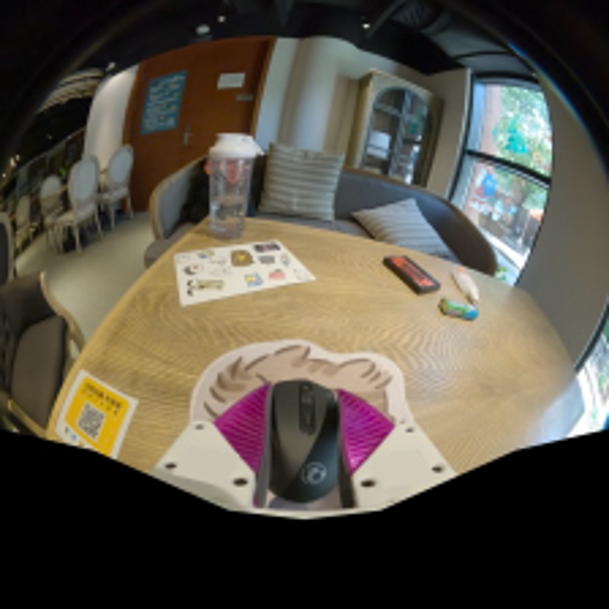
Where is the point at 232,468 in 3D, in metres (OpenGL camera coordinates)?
(-0.025, -0.058, -0.065)

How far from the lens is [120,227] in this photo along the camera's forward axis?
7.290ft

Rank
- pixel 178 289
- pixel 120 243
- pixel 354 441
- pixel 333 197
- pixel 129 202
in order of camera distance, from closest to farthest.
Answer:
pixel 354 441, pixel 178 289, pixel 333 197, pixel 120 243, pixel 129 202

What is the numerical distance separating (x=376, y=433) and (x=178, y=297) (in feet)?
1.03

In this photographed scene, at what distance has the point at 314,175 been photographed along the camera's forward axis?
3.892 feet

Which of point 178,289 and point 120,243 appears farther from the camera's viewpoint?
point 120,243

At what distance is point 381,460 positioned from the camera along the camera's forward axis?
70mm

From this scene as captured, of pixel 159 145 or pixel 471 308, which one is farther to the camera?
pixel 159 145

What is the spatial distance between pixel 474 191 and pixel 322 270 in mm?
2074

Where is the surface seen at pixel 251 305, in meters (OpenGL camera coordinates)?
(-0.074, -0.003, -0.324)

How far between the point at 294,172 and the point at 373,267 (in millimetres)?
971

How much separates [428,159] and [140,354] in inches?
107.83

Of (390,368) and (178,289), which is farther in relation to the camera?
(178,289)

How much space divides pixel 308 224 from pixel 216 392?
44.19 inches

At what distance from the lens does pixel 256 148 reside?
0.38 m

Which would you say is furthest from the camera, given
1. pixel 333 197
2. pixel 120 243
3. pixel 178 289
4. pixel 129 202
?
pixel 129 202

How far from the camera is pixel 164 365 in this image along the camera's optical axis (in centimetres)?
22.1

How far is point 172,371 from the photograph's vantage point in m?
0.22

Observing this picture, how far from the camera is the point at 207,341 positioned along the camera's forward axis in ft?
0.86

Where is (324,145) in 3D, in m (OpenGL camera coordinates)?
(0.216, 1.713, -2.159)

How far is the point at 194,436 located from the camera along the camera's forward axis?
0.08 metres

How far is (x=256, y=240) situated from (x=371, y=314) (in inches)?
11.24

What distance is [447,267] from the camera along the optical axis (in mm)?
573
